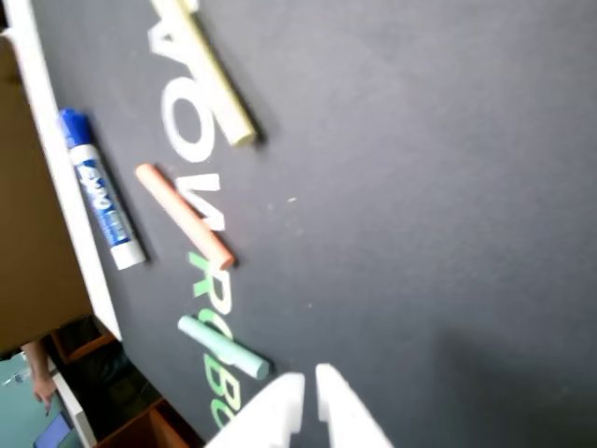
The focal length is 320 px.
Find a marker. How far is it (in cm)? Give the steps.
Pixel: (99, 189)
Endpoints: (66, 109), (132, 265)
Apparent size = √((132 − 66)² + (265 − 109)²) = 169 px
True size ≈ 11.9 cm
Depth = focal length × true size ÷ apparent size = 320 × 11.9 ÷ 169 = 22.5 cm
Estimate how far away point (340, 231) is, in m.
0.12
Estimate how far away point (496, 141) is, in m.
0.08
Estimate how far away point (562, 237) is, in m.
0.08
